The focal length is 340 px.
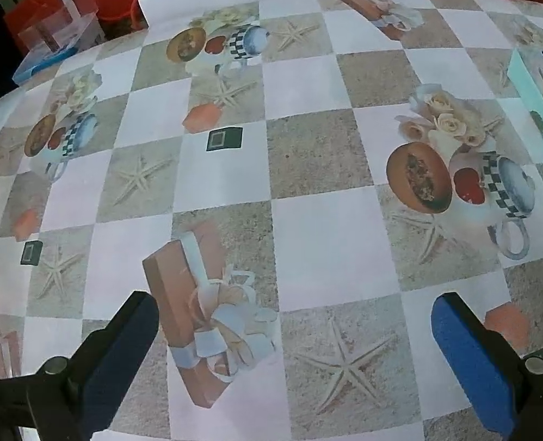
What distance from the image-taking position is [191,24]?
29.5 cm

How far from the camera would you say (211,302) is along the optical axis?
0.565 feet

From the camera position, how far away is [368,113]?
8.48 inches

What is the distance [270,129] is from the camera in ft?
0.728

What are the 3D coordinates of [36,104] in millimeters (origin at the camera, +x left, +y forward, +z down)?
(271, 295, -126)

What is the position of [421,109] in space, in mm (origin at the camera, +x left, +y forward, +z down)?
(-105, 210, -78)

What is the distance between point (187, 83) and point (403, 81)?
0.576 feet

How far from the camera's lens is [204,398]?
0.489 feet

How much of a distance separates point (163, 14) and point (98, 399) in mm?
404

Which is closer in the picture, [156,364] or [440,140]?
[156,364]

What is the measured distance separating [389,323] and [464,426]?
0.068m

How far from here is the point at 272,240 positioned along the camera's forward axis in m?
0.183

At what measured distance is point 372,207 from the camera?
18.1 cm

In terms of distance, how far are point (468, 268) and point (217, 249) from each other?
138 mm

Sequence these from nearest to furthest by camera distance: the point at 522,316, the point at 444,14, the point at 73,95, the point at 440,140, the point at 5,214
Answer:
the point at 522,316
the point at 440,140
the point at 5,214
the point at 444,14
the point at 73,95

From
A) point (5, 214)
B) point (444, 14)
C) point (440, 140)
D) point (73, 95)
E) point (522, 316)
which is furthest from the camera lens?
point (73, 95)

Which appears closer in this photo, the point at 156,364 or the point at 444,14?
the point at 156,364

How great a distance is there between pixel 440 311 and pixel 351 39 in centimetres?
24.2

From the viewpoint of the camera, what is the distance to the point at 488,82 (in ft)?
0.700

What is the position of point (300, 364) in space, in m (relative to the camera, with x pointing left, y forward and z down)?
(-0.013, 0.150, 0.070)

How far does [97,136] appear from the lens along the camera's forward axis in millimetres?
251

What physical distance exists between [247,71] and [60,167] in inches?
7.09

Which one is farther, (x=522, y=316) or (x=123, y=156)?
(x=123, y=156)
